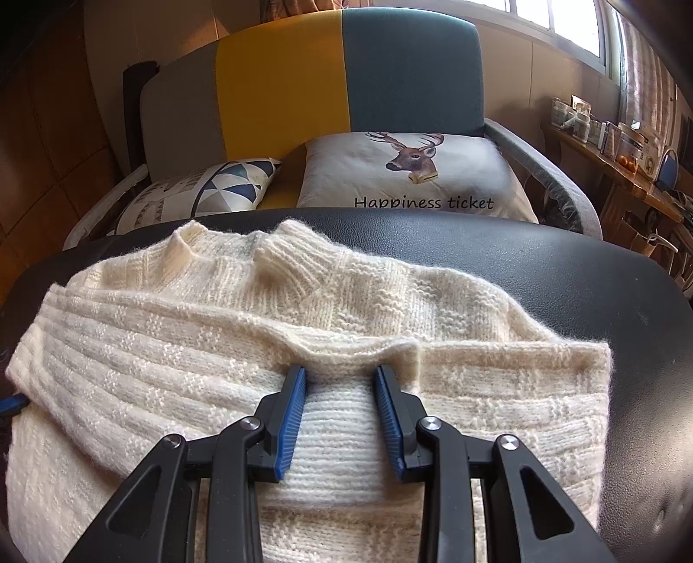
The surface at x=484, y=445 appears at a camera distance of 0.07 m.
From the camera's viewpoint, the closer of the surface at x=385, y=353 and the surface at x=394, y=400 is the surface at x=394, y=400.
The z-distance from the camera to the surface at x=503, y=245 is 0.19 m.
